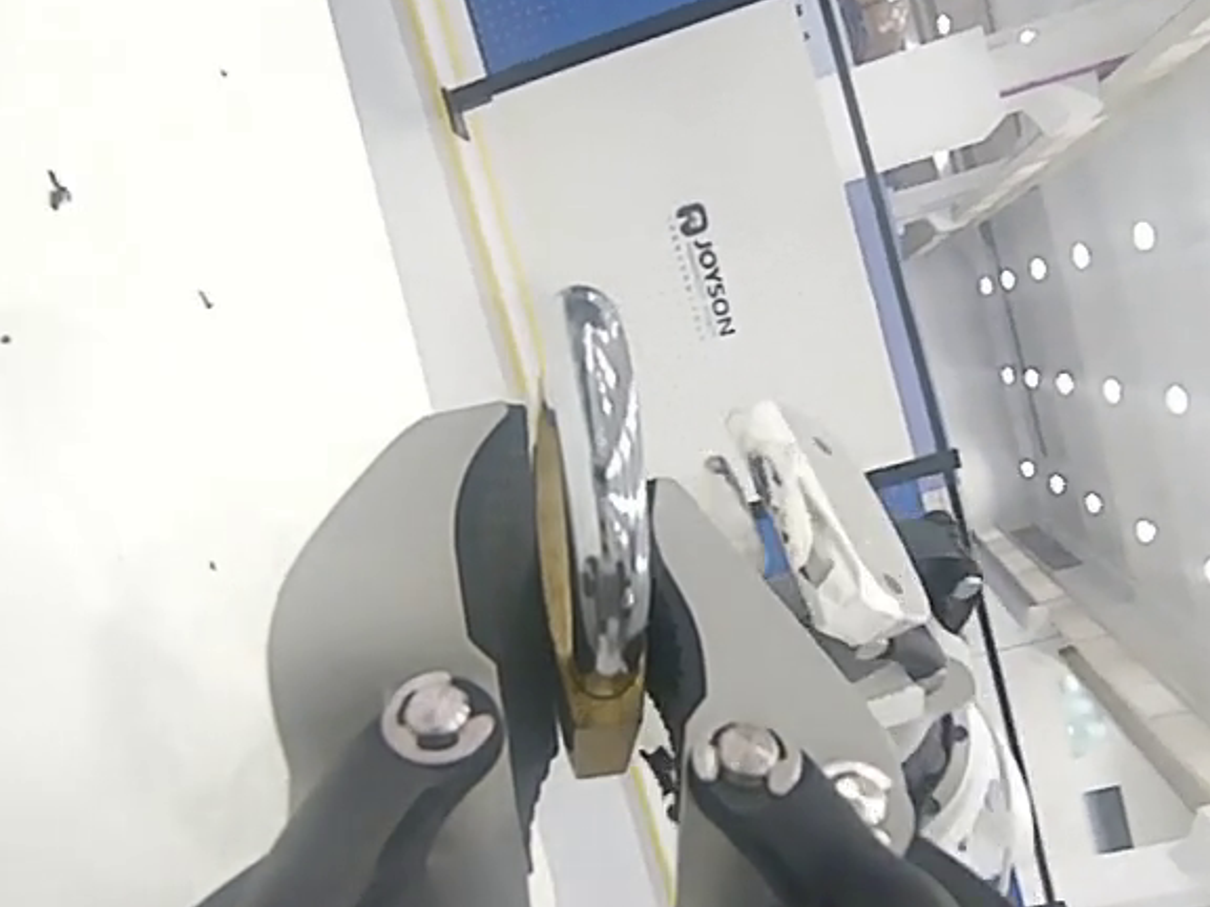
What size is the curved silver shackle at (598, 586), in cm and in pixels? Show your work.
True size ≈ 5.6 cm
Endpoints: (578, 285), (611, 771)
Apparent size = √((611 - 578)² + (771 - 285)²) = 487 px
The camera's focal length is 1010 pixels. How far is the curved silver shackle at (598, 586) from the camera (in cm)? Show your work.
Depth = focal length × true size / apparent size = 1010 × 5.6 / 487 = 11.6 cm
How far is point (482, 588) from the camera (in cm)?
10.9
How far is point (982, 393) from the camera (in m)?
6.964
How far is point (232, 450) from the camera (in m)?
0.355
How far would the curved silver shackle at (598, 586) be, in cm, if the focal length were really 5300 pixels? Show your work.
Depth = focal length × true size / apparent size = 5300 × 5.6 / 487 = 60.9 cm
